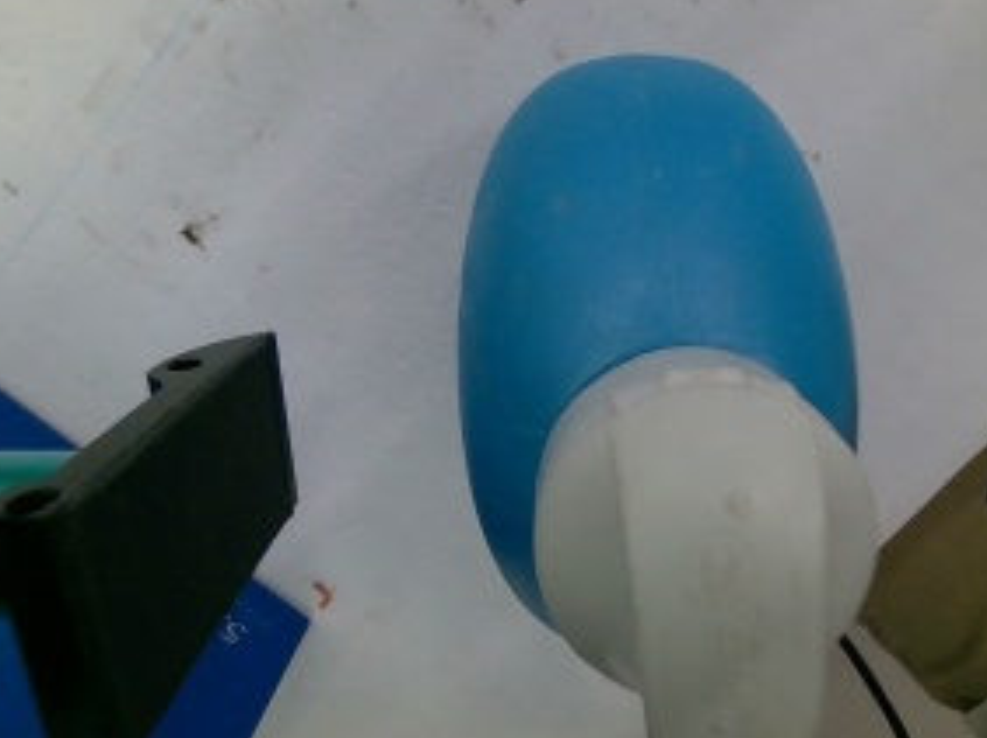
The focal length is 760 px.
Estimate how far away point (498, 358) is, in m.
0.090
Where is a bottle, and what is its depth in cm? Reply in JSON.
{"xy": [673, 494], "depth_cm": 6.5}
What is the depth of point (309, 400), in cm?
26.1
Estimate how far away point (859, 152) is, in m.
0.245
